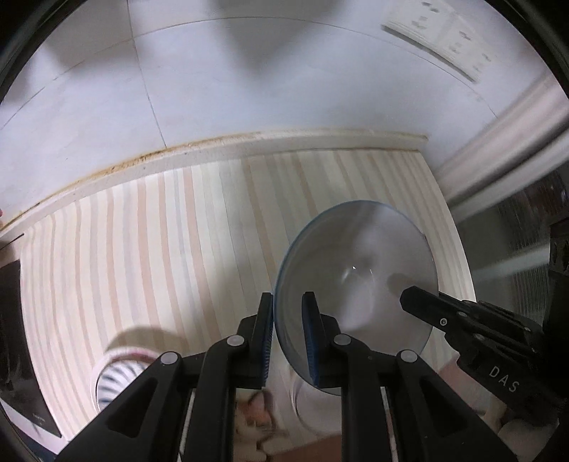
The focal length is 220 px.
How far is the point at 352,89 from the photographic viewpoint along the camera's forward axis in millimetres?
244

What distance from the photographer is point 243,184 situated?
322mm

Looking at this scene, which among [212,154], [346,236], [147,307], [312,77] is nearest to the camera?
[346,236]

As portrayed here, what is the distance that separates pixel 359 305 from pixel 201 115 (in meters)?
0.278

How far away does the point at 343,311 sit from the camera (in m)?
0.147

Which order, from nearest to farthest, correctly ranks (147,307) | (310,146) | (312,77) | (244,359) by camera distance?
1. (244,359)
2. (312,77)
3. (147,307)
4. (310,146)

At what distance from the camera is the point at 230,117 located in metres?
0.253

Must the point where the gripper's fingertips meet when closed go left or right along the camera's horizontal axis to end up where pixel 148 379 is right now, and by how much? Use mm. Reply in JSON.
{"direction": "left", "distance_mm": 43}

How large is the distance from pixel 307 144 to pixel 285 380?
1.215ft

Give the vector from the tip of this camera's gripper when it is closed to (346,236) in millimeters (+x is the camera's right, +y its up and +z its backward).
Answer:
(40, 37, -10)

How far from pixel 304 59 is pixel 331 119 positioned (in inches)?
5.28

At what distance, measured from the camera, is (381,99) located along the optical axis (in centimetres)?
26.7

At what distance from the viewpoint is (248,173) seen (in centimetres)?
32.8

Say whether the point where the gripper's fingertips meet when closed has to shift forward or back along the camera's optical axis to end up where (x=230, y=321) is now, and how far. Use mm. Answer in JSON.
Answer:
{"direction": "forward", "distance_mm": 136}

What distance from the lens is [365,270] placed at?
0.146m

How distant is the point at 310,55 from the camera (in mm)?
179

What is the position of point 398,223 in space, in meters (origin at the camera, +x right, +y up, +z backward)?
(0.074, 0.011, -0.129)

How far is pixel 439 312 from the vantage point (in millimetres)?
110

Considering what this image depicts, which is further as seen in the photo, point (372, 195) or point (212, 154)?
point (372, 195)

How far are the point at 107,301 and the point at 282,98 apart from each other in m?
0.380

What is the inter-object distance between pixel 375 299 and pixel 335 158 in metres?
0.297

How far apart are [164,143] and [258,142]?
144 millimetres

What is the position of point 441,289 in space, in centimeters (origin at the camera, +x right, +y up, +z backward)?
(31.4, -10.0, -34.9)

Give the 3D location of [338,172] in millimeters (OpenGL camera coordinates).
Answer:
(92, 118, -363)

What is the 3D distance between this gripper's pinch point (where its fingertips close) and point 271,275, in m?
0.164

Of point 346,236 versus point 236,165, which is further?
point 236,165
